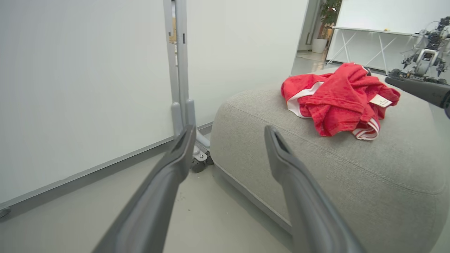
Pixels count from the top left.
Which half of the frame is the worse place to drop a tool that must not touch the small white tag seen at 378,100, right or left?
right

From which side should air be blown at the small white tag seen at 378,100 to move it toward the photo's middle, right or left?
right

